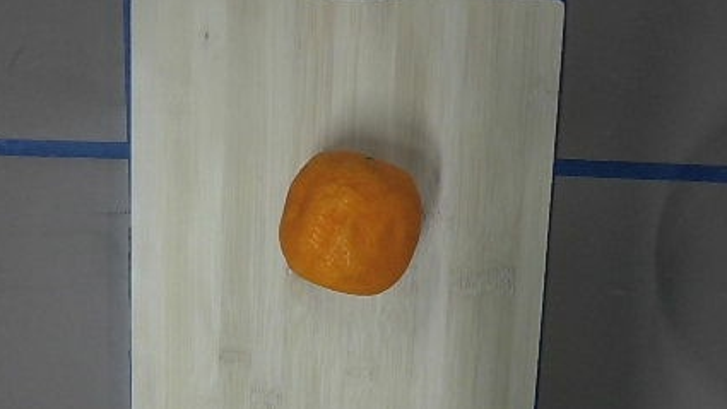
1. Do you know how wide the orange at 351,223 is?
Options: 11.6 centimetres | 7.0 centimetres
7.0 centimetres
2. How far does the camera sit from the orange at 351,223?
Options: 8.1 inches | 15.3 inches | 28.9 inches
15.3 inches
